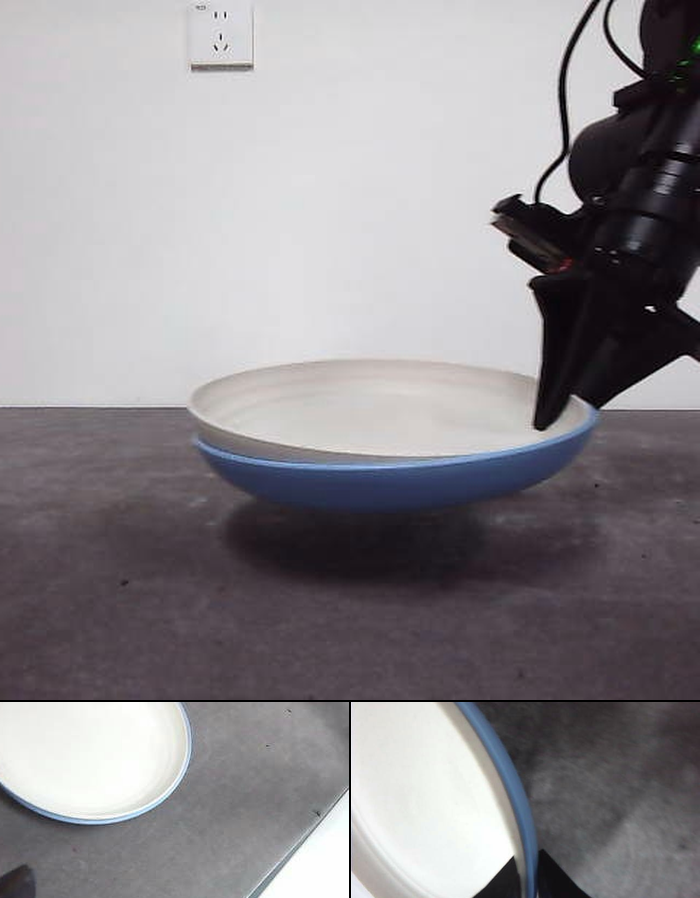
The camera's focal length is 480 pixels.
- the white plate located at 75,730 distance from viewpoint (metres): 0.52
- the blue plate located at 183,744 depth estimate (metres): 0.55
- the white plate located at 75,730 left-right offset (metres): left by 0.15
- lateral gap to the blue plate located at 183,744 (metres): left by 0.04
